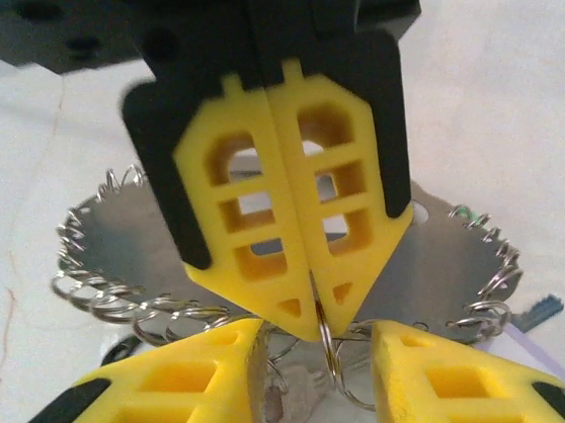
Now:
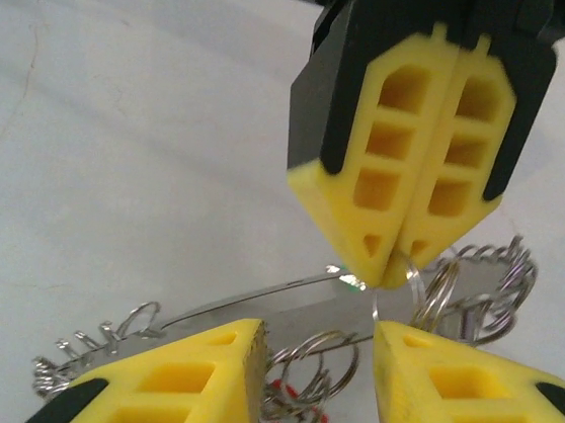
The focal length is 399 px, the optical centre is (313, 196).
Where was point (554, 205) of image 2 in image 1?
out of view
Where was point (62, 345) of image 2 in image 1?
hidden
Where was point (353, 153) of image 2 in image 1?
moved
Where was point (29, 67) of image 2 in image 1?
[57, 109]
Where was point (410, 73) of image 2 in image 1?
moved
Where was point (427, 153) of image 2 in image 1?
moved
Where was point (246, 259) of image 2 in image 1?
hidden
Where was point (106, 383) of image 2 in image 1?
on the gripper
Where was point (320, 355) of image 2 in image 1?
hidden
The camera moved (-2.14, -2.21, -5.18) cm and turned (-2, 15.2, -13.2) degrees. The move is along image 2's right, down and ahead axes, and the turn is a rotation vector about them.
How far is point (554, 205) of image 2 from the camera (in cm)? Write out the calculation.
Same point in image 1: out of view, so can't triangulate
Depth by eye ≈ 36.9 cm
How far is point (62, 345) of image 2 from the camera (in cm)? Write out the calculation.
Same point in image 1: hidden, so can't triangulate
Depth by eye ≈ 17.2 cm
